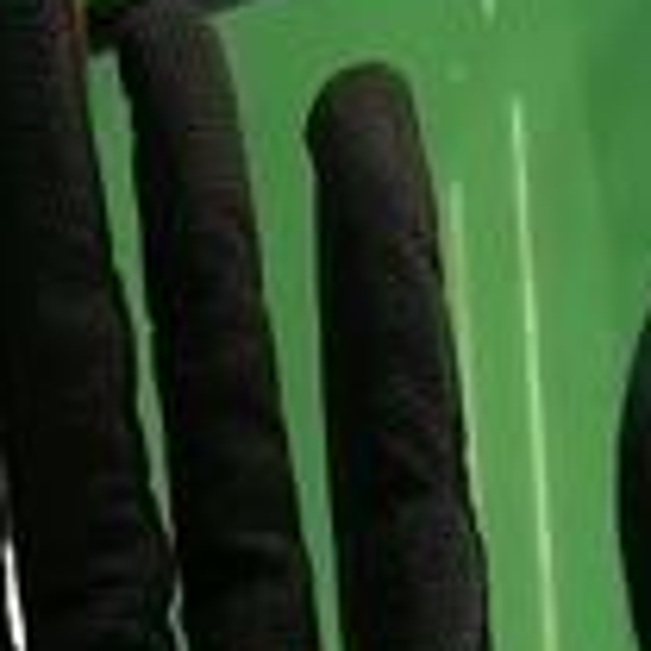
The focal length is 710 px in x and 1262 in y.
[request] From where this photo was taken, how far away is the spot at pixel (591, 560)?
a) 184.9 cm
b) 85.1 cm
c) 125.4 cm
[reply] c) 125.4 cm
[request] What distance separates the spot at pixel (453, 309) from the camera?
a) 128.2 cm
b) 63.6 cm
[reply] a) 128.2 cm
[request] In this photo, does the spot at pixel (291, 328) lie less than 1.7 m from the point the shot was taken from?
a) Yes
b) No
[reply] a) Yes
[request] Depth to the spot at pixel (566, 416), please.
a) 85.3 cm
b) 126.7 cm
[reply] b) 126.7 cm
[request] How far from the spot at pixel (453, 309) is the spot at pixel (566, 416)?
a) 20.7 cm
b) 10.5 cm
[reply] a) 20.7 cm
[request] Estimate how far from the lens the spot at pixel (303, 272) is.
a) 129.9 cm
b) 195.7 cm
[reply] a) 129.9 cm
